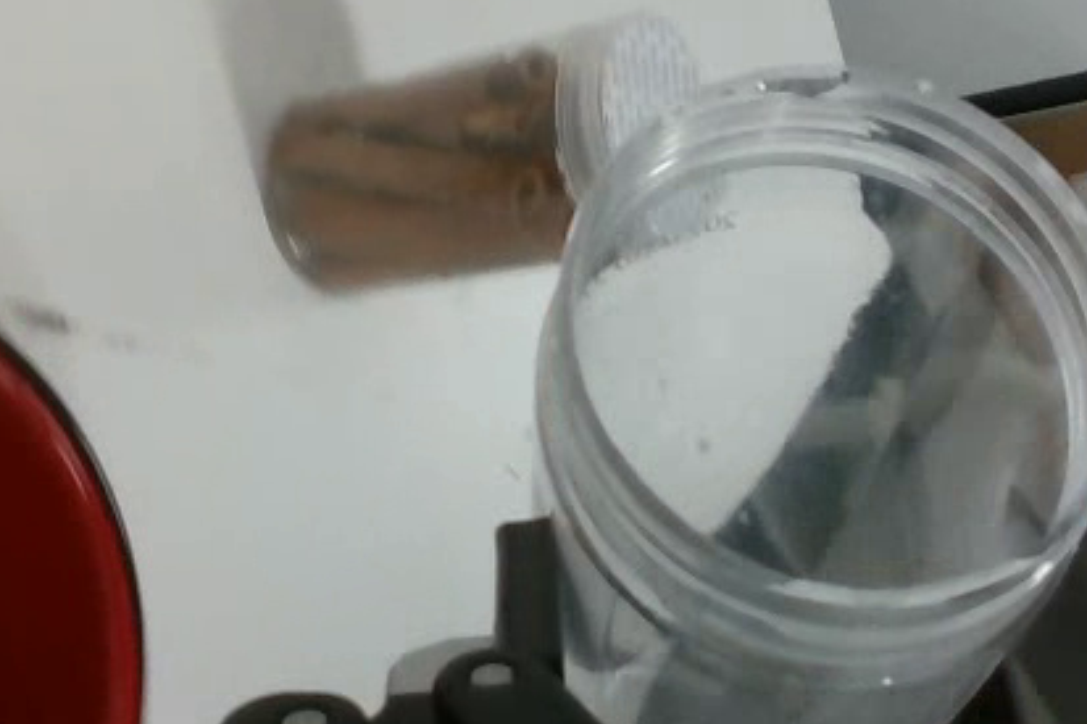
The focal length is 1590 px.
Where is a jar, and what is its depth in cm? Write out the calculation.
Position in the image: (454, 169)
Opposite edges: (461, 65), (514, 263)
Size in pixels = √((514 - 461)² + (263 - 65)²) = 205 px
Actual size ≈ 5.7 cm
Distance from the camera = focal length × actual size / size in pixels = 1590 × 5.7 / 205 = 44.2 cm
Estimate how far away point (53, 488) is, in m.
0.326
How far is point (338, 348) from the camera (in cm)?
49.2
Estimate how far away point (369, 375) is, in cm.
50.3
